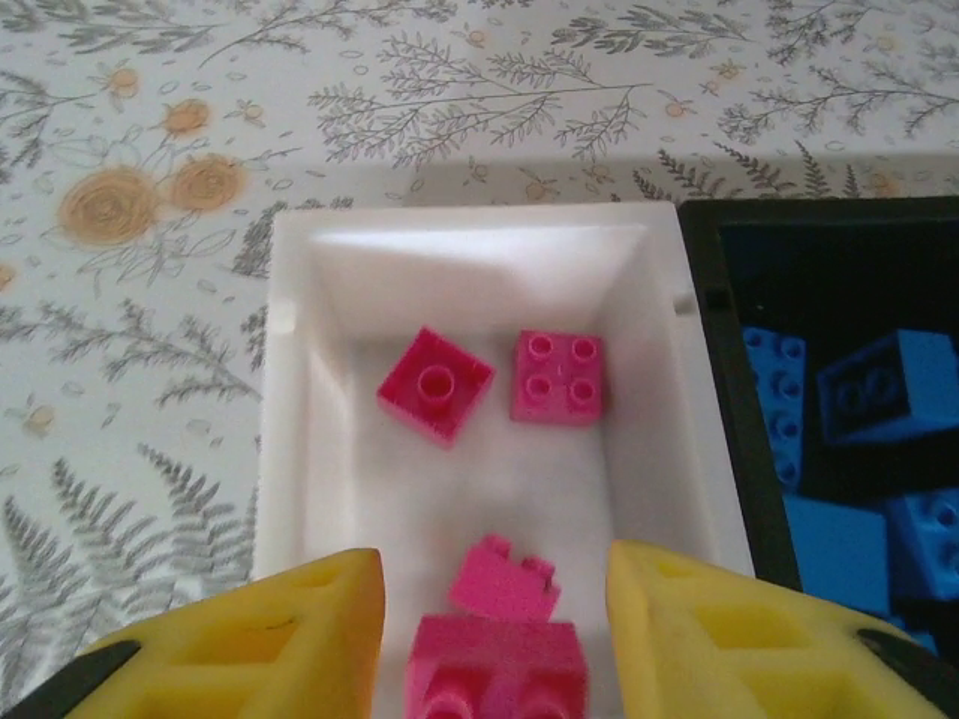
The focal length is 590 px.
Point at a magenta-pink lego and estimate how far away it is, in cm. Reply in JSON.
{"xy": [558, 373], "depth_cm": 21.7}
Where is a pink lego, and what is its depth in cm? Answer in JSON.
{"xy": [438, 382], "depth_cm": 21.1}
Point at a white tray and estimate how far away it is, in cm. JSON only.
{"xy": [351, 478], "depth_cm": 21.9}
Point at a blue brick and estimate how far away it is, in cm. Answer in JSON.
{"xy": [893, 390], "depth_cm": 20.0}
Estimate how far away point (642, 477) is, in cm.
19.0
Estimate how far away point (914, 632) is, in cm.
18.4
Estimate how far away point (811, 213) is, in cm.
18.1
